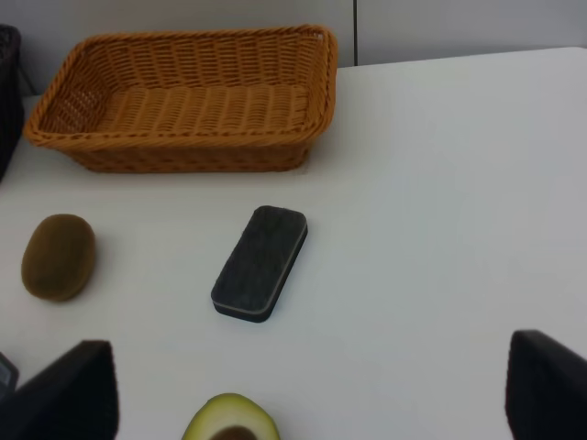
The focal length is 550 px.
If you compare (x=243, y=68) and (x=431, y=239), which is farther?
(x=243, y=68)

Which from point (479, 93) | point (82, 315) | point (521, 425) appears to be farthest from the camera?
point (479, 93)

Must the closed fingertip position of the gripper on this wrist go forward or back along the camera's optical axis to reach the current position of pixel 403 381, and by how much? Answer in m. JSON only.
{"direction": "forward", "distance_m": 0.279}

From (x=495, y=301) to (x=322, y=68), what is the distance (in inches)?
11.71

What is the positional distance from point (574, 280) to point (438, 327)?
0.383ft

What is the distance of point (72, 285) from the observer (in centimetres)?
46.5

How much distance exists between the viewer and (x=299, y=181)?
1.801ft

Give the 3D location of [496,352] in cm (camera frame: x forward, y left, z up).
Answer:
(40.6, -14.9, -9.4)

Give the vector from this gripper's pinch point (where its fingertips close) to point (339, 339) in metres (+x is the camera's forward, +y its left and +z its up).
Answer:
(0.307, -0.032, -0.059)

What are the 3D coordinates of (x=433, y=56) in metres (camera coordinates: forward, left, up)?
(0.700, -0.178, 0.211)

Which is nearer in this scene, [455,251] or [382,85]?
[455,251]

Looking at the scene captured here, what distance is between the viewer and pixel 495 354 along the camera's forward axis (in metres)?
0.405

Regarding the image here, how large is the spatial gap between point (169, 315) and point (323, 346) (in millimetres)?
131

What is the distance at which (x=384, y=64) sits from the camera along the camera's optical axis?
66.9 centimetres

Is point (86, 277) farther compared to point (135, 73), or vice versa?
point (135, 73)

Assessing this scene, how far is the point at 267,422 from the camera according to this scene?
35.2cm

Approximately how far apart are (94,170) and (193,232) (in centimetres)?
14.8

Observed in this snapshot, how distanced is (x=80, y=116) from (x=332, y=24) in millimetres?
314

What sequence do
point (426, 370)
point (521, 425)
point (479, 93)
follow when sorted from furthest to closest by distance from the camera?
point (479, 93)
point (426, 370)
point (521, 425)

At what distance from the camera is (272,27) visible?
0.628 meters

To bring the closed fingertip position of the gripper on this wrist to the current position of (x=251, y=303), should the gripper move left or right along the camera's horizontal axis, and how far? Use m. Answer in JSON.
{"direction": "left", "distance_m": 0.036}

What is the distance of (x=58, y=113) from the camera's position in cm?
58.0

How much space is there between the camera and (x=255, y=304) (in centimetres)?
43.8

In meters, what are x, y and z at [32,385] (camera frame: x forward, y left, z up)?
(0.096, 0.045, -0.028)

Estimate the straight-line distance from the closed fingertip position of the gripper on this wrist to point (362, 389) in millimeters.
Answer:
296

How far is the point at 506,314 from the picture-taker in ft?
1.398

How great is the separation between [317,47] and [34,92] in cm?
40.7
